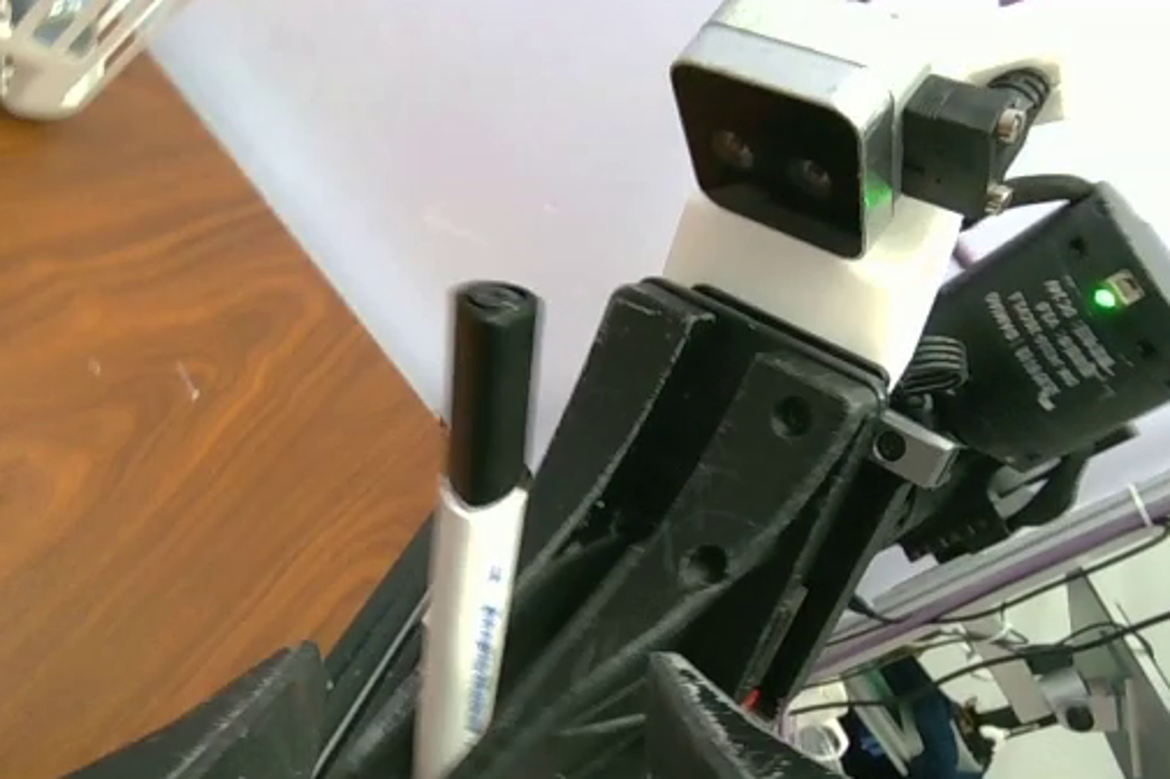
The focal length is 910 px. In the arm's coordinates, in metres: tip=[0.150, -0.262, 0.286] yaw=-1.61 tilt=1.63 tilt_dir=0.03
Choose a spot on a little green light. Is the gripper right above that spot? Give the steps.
Little green light: at (1113, 300)
Where the gripper would land: (463, 675)
Offset right in the picture ≈ 0.083 m
Offset up in the picture ≈ 0.091 m
Picture right, in the arm's axes = (cos(yaw), sin(yaw)) = (cos(-1.61), sin(-1.61)) = (-0.039, -0.999)
Picture up, in the arm's axes = (-sin(yaw), cos(yaw)) = (0.999, -0.039)
Move = offset right * picture right + offset up * picture up = 0.083 * (-0.039, -0.999) + 0.091 * (0.999, -0.039) = (0.088, -0.086) m
New position = tip + move = (0.150, -0.262) + (0.088, -0.086) = (0.238, -0.348) m
Length of the move = sqrt(0.088^2 + (-0.086)^2) = 0.123 m
Lined up (within 0.02 m)? 0.123 >= 0.02, so no
